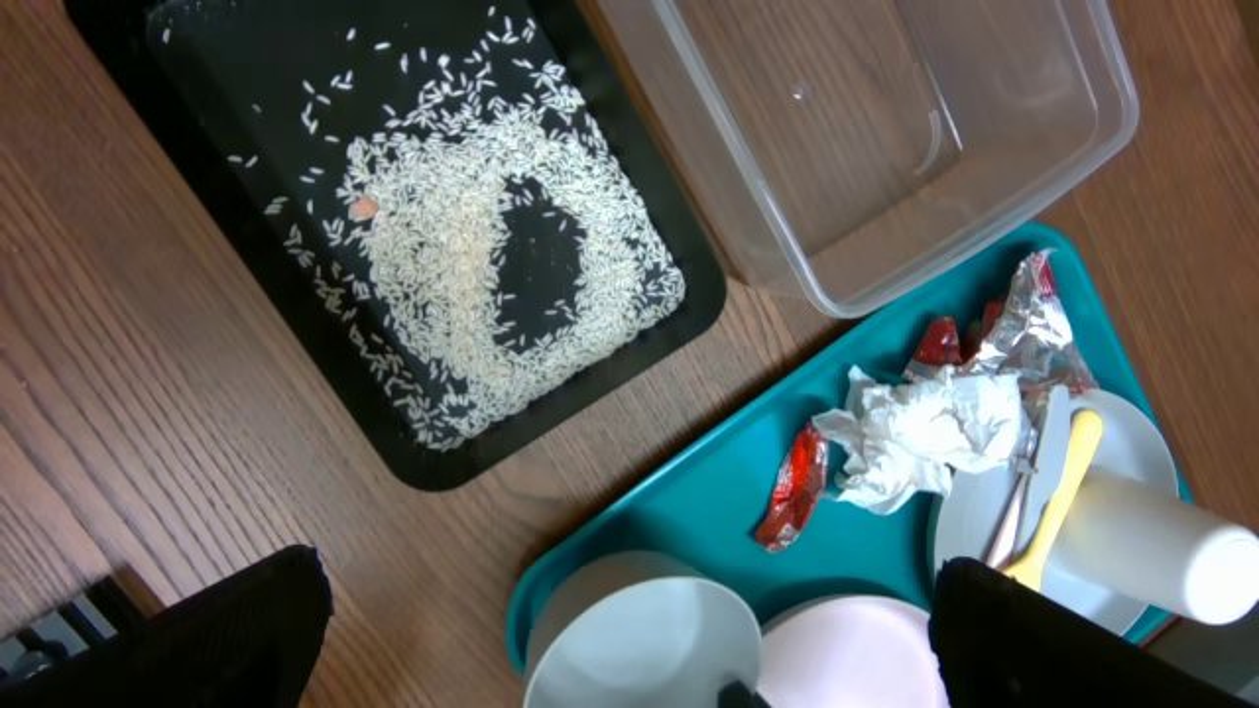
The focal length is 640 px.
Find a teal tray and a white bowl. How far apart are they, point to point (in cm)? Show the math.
Teal tray: at (689, 514), depth ~ 37.0 cm
White bowl: at (644, 638), depth ~ 34.7 cm
Difference in the image plane ~ 6.8 cm
Depth difference = 37.0 - 34.7 = 2.3 cm
Distance = sqrt(difference in the image plane**2 + depth difference**2) = sqrt(6.8**2 + 2.3**2) = 7.2 cm
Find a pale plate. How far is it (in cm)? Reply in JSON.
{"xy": [1134, 455], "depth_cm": 41.9}
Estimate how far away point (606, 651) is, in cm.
34.2
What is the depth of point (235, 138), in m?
0.302
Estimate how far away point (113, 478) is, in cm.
30.9
